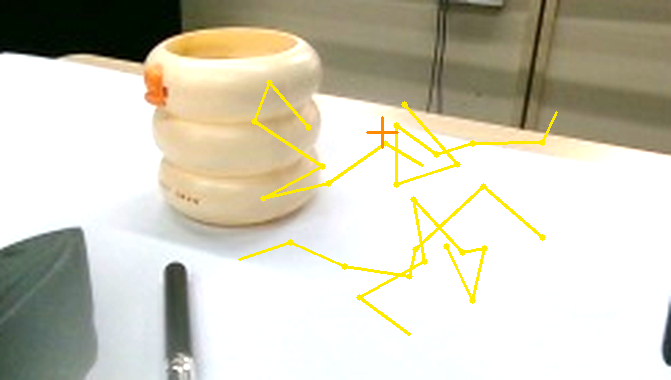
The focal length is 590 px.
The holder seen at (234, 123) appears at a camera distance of 13 inches.
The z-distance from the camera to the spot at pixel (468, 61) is 62 inches.
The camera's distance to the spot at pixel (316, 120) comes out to 14 inches.
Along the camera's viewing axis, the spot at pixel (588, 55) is 58 inches out.
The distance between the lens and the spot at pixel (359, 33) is 65 inches.
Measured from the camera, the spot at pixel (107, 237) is 13 inches away.
